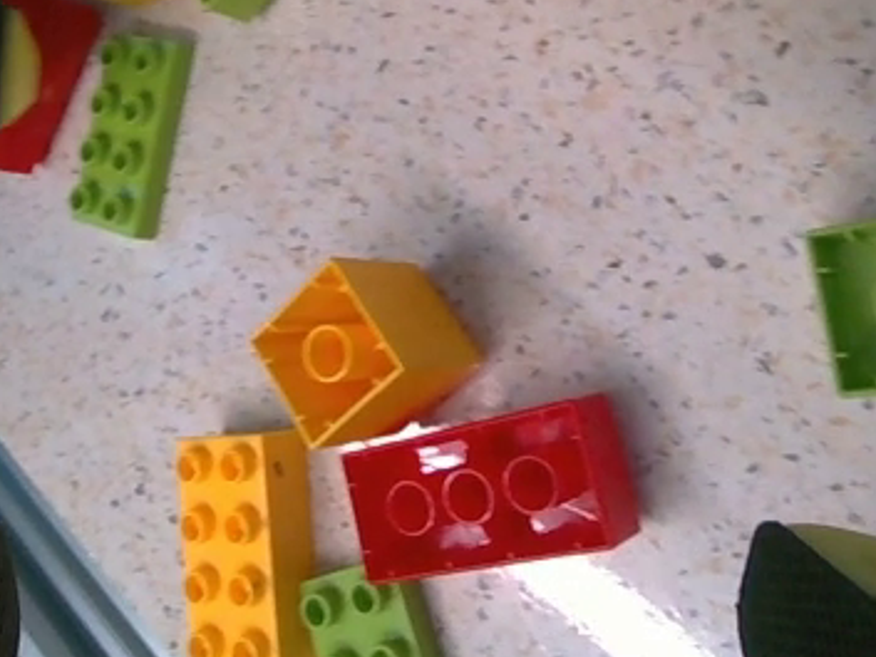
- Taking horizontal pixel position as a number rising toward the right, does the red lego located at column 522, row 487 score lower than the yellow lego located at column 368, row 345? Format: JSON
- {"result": "no"}
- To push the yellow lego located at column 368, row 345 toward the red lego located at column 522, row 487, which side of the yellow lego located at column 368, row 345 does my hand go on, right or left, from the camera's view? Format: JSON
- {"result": "left"}
